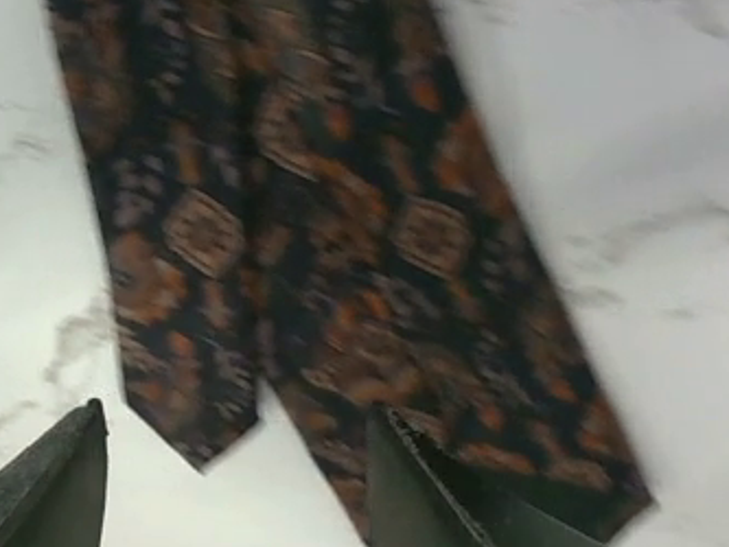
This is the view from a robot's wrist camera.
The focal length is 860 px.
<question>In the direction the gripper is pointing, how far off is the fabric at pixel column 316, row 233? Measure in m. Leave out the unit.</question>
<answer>0.053</answer>
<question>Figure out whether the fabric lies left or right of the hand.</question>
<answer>right</answer>
